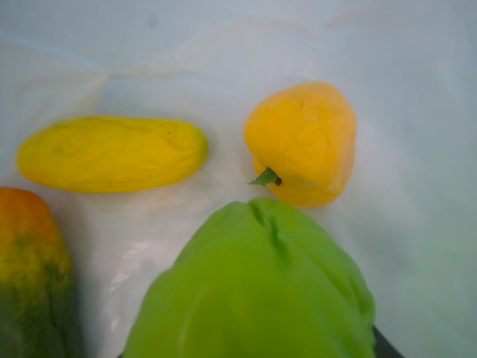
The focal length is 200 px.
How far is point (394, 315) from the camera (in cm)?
12.5
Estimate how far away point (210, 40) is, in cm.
19.1
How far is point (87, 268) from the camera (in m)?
0.135
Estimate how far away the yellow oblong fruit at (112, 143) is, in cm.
11.5
